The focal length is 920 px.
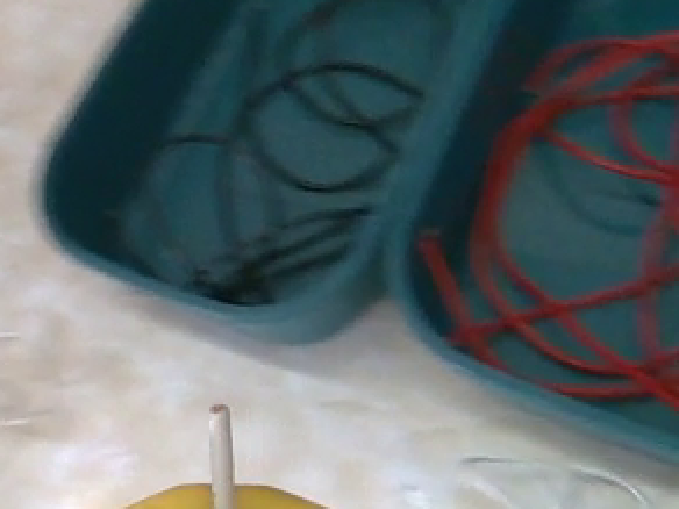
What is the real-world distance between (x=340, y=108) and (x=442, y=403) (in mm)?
155

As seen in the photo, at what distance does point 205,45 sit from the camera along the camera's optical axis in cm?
47.6

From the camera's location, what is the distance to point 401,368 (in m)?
0.39

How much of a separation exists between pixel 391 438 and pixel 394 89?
169mm

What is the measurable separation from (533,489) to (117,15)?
34.7cm

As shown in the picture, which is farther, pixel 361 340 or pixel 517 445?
pixel 361 340

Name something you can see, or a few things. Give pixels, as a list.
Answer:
- white cable (217,449)

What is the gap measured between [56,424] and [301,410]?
11.7 centimetres

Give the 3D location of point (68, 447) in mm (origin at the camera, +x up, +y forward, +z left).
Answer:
(-88, 411, 124)

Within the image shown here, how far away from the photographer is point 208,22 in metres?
0.47

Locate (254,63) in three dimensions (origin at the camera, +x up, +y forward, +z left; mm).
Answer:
(101, 477, 45)

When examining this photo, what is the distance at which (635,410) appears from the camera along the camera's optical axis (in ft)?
1.19

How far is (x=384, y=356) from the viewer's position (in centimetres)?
39.7

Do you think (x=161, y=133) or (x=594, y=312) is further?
(x=161, y=133)

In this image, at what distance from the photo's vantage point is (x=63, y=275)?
45.3 cm

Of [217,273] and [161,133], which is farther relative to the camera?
[161,133]

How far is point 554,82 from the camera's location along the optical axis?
0.43 metres

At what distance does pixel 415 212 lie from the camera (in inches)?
13.76
